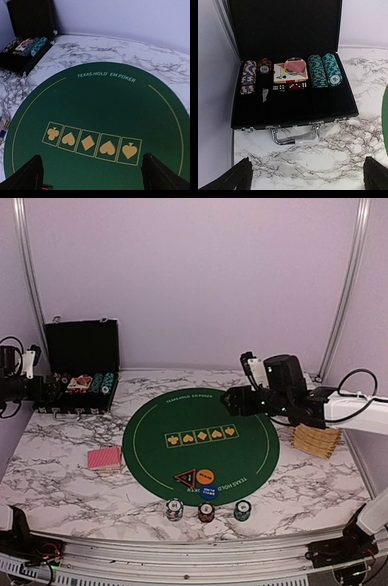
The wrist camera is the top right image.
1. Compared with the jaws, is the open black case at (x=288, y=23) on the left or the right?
Left.
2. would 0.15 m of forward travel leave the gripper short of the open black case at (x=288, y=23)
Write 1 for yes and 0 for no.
1
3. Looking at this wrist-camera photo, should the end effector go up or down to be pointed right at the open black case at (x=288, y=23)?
Up.
